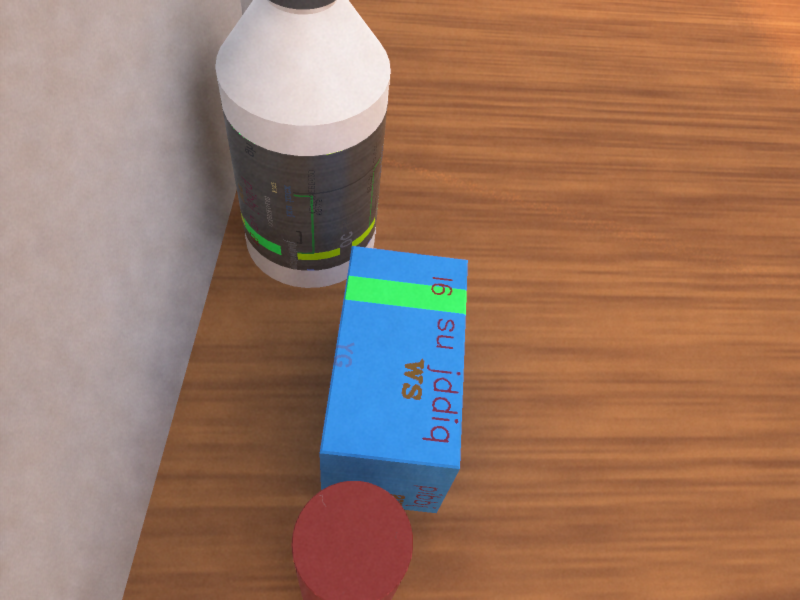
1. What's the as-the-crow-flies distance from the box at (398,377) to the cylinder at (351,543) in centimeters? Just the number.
6.4
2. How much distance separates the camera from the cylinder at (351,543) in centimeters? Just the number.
19.3
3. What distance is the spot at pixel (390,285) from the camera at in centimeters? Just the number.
25.9
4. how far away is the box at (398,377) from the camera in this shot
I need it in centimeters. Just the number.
23.9
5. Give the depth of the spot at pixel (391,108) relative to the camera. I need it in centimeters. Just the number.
39.9
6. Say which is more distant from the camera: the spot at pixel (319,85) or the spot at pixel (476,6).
spot at pixel (476,6)
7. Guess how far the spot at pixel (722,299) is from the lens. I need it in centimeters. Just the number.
34.5
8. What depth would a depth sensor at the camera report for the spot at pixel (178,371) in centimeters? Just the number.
28.5
